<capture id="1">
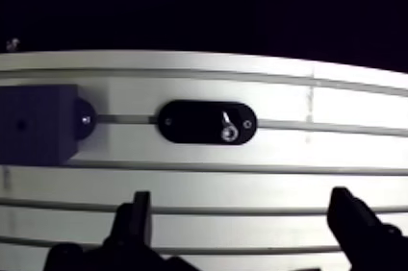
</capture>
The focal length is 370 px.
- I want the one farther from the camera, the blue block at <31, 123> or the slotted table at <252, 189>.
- The slotted table.
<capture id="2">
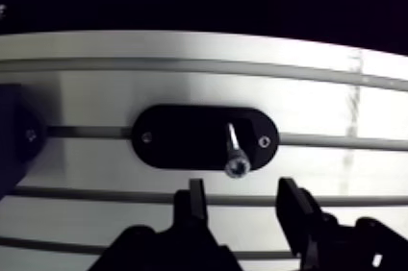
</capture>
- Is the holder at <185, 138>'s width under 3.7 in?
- Yep.
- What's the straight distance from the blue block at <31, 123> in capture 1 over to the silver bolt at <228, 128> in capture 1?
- About 7.7 in.
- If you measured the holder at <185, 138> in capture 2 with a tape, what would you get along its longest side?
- About 4.1 in.
